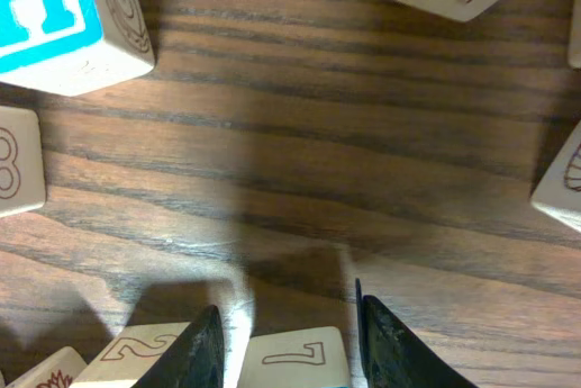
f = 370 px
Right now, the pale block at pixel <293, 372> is 1.1 cm from the gripper tips.
